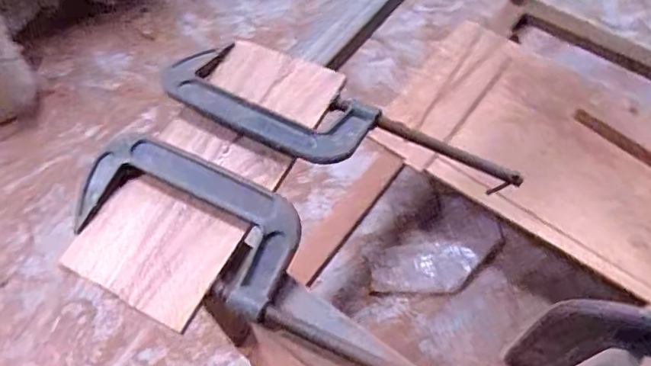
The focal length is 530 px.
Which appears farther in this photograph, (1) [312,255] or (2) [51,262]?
(2) [51,262]

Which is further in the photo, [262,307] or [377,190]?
[377,190]

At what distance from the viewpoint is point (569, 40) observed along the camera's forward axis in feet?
5.039

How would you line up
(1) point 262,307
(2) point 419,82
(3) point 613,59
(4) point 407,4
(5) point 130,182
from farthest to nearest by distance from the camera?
1. (4) point 407,4
2. (3) point 613,59
3. (2) point 419,82
4. (5) point 130,182
5. (1) point 262,307

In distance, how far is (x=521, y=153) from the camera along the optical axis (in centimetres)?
120.8

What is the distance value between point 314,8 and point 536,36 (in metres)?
0.701

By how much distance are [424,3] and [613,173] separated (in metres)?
0.842

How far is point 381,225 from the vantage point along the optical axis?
1.356 metres

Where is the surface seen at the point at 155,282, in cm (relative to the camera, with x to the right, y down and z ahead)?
(-15.9, 9.3, 49.9)

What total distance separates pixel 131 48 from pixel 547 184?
1.248m

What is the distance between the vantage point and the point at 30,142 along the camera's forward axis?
1.481 metres

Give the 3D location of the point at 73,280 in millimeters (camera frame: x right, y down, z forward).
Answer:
(-594, 229, 1261)

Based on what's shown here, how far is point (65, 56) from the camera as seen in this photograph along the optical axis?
1593 millimetres

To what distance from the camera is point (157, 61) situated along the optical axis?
1.650 m

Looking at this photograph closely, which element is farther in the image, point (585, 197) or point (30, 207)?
point (30, 207)

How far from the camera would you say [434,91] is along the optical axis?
1.268 meters

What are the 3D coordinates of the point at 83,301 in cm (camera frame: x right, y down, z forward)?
(-56.3, 27.6, 124.3)

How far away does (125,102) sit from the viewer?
1.509 metres

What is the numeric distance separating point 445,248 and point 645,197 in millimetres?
434

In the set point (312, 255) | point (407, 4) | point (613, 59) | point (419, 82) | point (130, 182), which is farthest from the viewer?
point (407, 4)

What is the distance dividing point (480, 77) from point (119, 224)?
1002 millimetres

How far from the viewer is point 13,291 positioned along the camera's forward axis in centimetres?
127.9

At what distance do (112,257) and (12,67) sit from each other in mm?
1189
